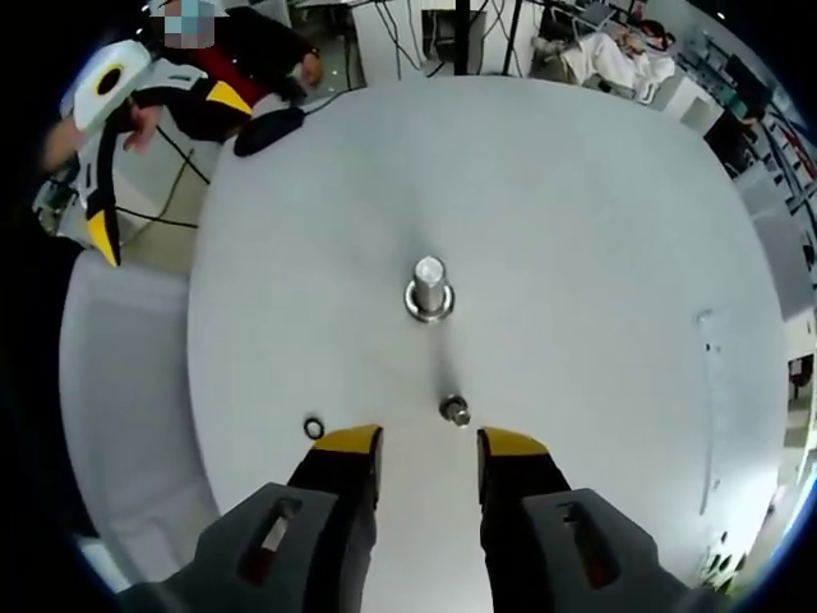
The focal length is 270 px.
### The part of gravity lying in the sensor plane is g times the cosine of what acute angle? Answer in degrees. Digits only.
74

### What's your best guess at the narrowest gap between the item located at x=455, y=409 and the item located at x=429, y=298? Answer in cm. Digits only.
5.5

